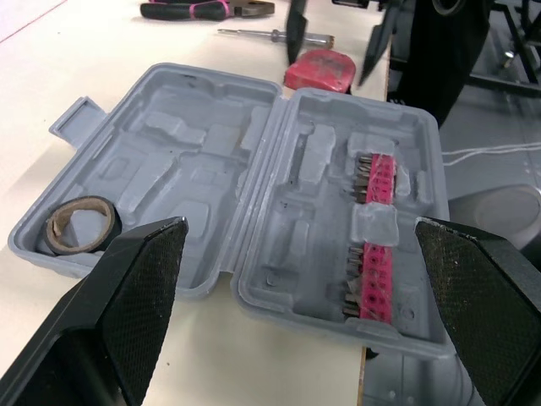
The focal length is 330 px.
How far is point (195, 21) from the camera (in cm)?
38.6
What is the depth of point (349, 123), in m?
0.28
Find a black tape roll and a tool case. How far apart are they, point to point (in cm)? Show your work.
Black tape roll: at (57, 222), depth: about 19.8 cm
Tool case: at (207, 147), depth: about 25.0 cm
Gap across the image: about 9.7 cm
Depth gap = 25.0 - 19.8 = 5.2 cm
Distance = sqrt(gap across the image^2 + depth gap^2) = sqrt(9.7^2 + 5.2^2) = 11.0 cm
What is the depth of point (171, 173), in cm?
23.1
